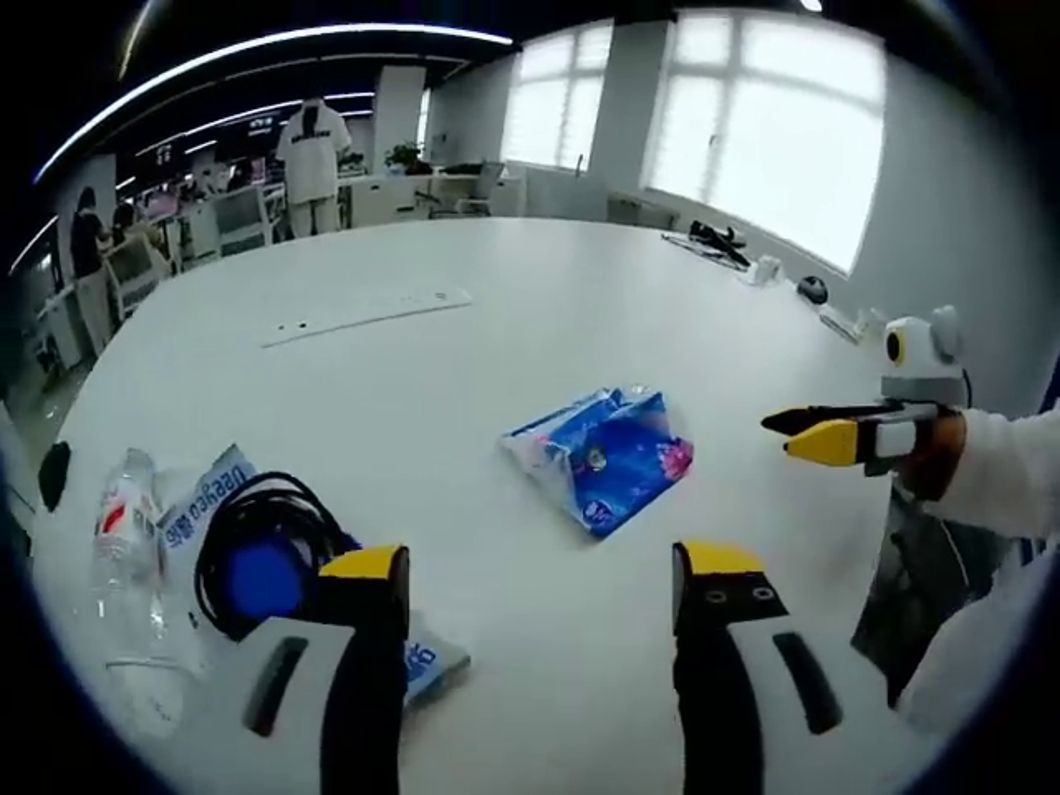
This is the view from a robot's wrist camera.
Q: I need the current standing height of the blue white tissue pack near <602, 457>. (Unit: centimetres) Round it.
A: It's 4cm tall.
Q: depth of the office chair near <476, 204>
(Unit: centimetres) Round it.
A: Roughly 268cm from the viewpoint.
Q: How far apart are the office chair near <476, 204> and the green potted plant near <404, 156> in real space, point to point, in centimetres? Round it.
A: Roughly 104cm in a straight line.
